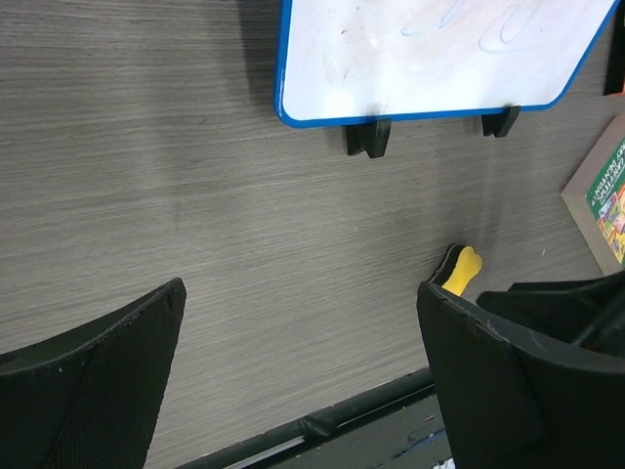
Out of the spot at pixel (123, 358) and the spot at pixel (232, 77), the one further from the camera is the spot at pixel (232, 77).
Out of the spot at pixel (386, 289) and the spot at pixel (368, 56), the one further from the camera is the spot at pixel (386, 289).
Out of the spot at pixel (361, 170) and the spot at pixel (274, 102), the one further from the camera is the spot at pixel (361, 170).
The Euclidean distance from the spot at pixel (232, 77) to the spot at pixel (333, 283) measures 0.19 m.
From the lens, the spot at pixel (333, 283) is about 0.35 m away.
